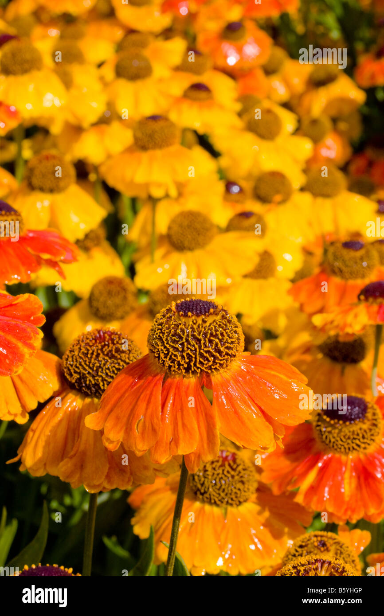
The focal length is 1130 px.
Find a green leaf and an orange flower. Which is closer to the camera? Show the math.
Green leaf: at (34, 544), depth ≈ 31.3 cm
Orange flower: at (180, 396), depth ≈ 26.5 cm
Comparison: 26.5 < 31.3
Closer: orange flower
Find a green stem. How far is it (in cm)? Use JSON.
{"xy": [176, 519], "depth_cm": 25.9}
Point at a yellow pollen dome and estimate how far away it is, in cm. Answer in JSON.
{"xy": [195, 337], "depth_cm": 26.9}
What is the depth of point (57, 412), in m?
0.298
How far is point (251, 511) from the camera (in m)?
0.343
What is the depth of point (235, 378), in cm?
27.1
